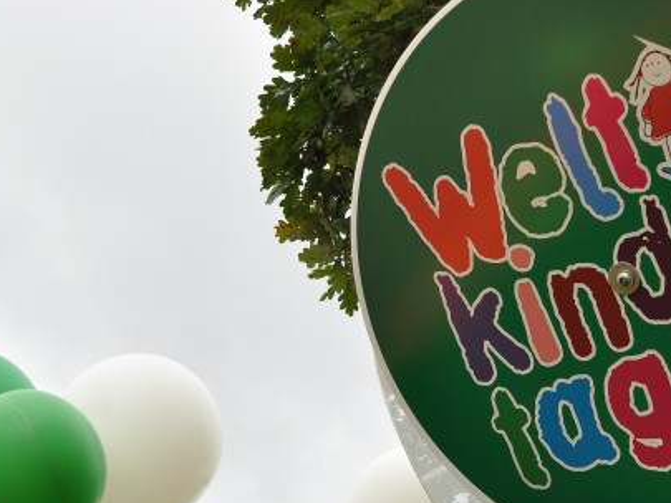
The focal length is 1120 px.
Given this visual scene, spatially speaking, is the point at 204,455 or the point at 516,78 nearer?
the point at 516,78

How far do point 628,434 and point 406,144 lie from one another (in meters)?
0.72

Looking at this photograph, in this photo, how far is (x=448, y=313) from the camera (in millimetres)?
2210

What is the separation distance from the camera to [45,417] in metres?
4.86

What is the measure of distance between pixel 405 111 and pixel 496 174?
239 millimetres

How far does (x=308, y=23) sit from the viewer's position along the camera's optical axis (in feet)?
12.9

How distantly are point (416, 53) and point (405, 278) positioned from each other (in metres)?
0.45

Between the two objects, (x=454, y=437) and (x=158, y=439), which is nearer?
(x=454, y=437)

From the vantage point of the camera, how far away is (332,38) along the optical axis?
398 centimetres

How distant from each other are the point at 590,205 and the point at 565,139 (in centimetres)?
14

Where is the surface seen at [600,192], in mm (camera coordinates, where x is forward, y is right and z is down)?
(2073, 499, -112)

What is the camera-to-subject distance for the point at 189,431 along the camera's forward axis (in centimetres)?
546

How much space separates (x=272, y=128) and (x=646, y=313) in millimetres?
2127

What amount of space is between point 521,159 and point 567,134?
100 mm

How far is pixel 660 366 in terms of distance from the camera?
2027 millimetres

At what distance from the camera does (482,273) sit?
217 centimetres

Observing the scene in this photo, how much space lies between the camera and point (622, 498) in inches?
81.1

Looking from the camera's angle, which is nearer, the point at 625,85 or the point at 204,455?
the point at 625,85

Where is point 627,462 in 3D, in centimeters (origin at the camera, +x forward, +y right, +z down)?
(206, 55, 40)

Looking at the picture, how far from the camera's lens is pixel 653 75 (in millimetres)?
2036

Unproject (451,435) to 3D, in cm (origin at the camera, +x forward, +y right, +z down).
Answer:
(222, 23, 37)
